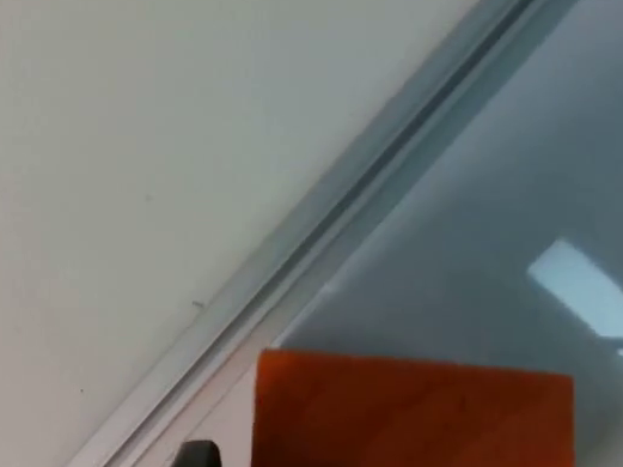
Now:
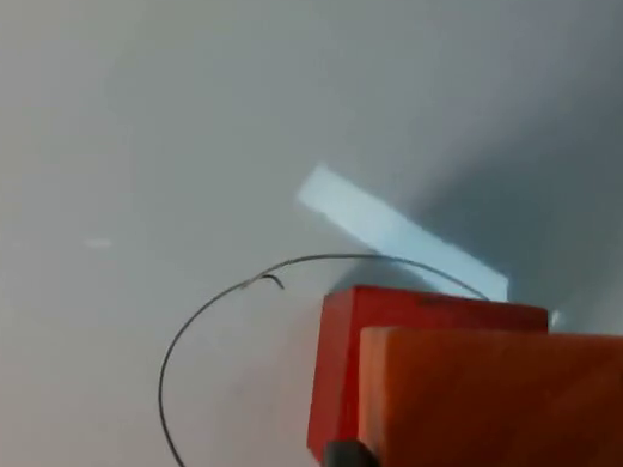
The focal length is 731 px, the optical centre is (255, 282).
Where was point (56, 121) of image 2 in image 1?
out of view
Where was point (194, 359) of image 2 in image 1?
out of view
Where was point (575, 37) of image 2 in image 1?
out of view
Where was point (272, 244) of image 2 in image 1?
out of view
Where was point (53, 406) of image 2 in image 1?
out of view
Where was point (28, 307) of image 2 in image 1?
out of view
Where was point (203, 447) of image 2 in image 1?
out of view
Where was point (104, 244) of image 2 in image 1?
out of view
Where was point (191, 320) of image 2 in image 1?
out of view
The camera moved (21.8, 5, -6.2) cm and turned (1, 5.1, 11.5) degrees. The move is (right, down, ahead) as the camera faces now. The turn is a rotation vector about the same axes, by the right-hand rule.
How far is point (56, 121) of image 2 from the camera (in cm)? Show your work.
In image 1: out of view, so can't triangulate
Depth by eye ≈ 23.9 cm
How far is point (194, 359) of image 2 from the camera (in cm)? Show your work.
In image 1: out of view, so can't triangulate
Depth by eye ≈ 23.2 cm
